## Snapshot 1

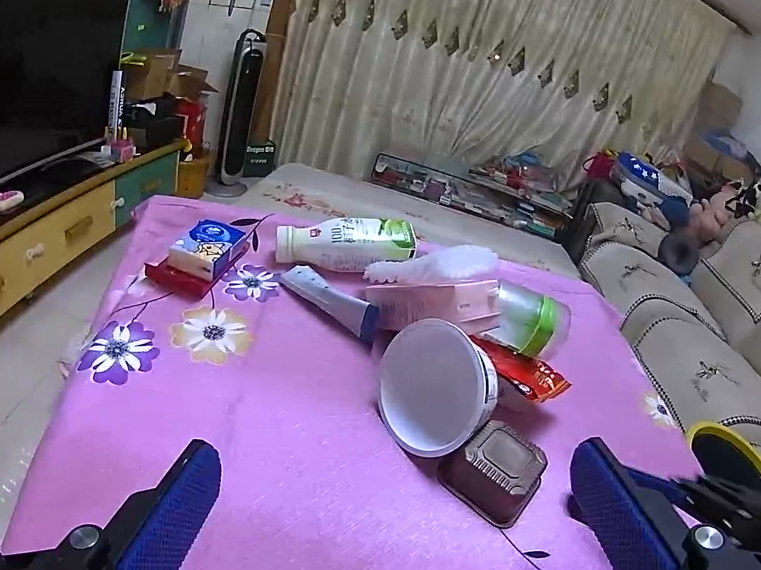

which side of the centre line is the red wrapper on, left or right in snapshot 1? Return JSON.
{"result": "right"}
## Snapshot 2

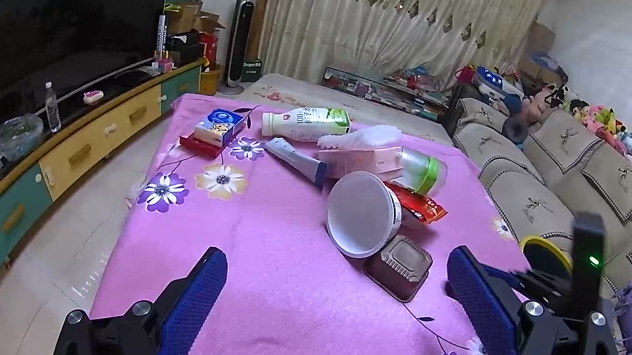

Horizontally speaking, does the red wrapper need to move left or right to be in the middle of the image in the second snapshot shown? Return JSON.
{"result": "left"}
